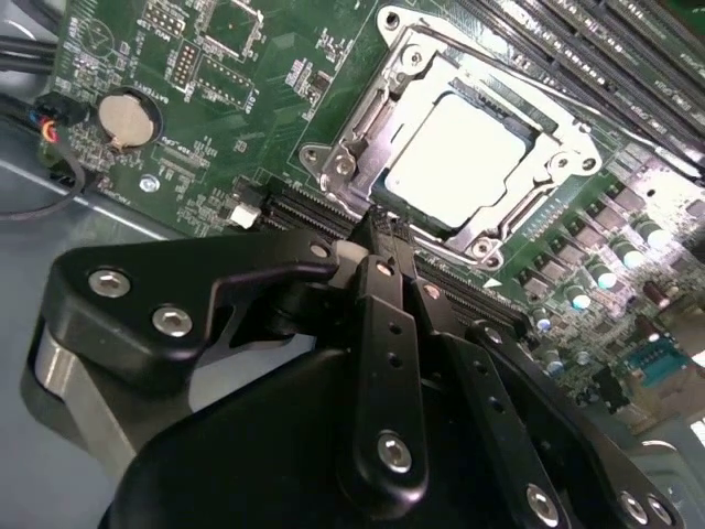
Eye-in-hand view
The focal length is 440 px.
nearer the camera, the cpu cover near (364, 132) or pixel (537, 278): cpu cover near (364, 132)
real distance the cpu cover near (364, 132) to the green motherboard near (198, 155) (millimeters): 67
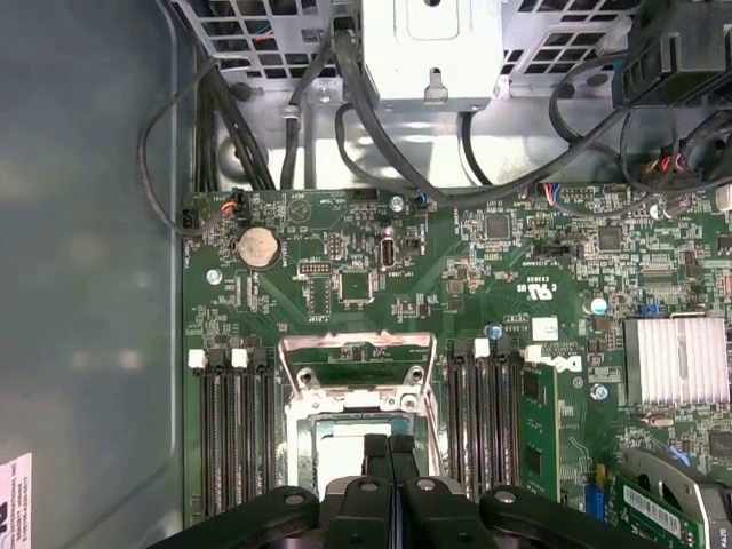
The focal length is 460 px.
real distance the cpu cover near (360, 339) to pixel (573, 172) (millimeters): 147
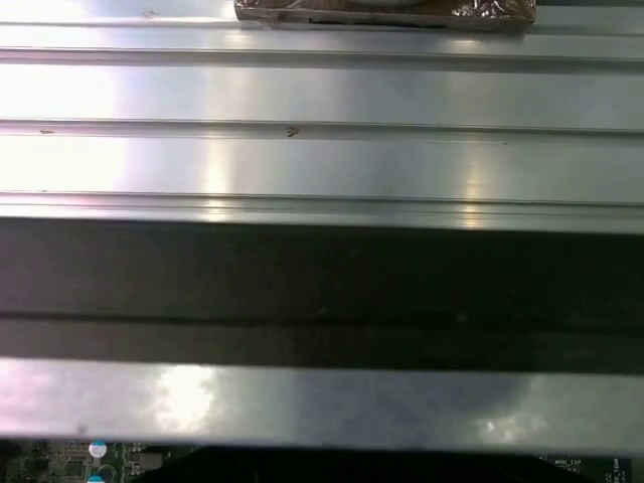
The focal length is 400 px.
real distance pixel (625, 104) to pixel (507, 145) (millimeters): 67
